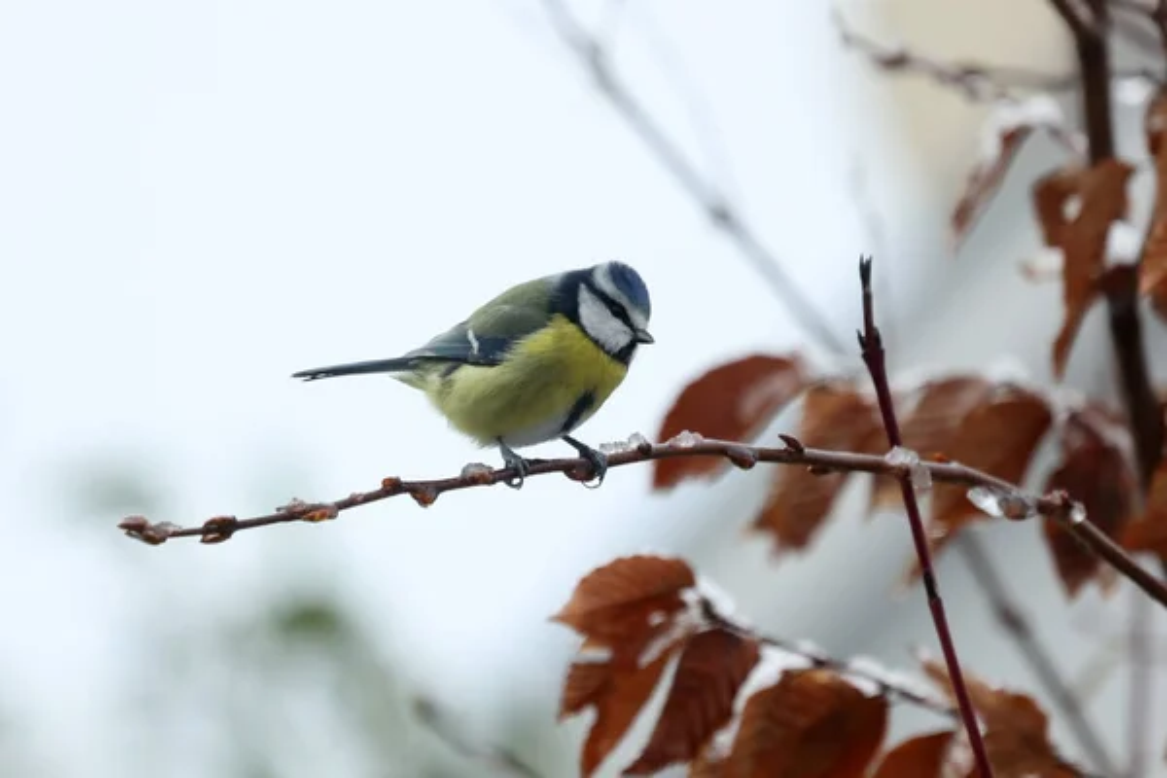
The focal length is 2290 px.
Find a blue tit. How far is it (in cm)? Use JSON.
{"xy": [530, 360], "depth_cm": 69.7}
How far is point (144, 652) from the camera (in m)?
0.836
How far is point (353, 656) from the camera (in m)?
0.869
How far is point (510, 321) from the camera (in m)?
0.718
